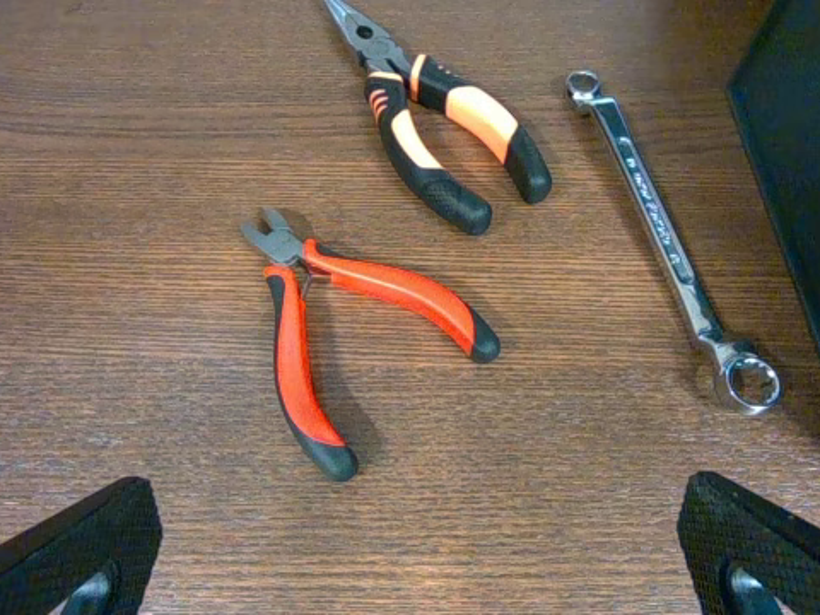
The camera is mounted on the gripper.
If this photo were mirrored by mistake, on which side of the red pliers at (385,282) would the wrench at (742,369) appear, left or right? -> left
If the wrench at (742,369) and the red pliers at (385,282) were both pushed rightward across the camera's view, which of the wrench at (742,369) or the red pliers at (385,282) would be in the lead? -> the wrench
